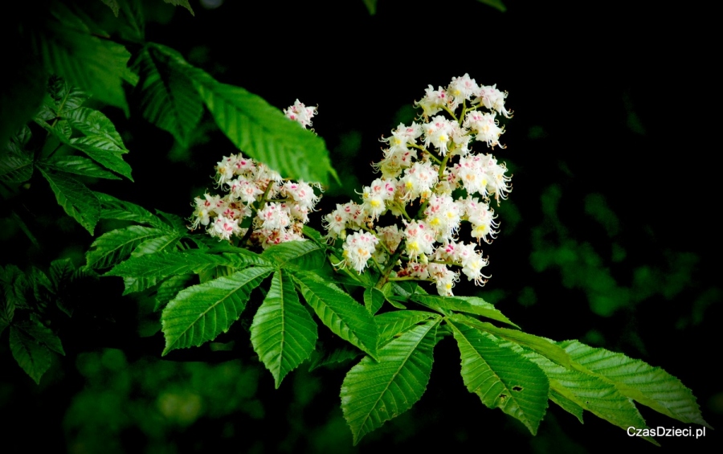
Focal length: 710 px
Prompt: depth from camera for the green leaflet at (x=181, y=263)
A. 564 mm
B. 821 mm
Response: A.

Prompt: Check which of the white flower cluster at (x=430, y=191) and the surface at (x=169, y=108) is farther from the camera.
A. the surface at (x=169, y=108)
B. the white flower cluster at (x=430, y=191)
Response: B.

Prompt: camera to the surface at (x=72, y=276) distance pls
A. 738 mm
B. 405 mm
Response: A.

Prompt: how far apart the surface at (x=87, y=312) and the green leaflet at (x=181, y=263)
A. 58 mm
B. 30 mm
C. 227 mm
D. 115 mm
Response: C.

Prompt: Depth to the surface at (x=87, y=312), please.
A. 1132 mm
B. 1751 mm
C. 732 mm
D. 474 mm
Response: C.

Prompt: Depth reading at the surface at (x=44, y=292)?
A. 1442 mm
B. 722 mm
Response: B.

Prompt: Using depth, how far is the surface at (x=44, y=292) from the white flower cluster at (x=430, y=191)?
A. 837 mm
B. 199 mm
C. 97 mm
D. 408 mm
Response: D.

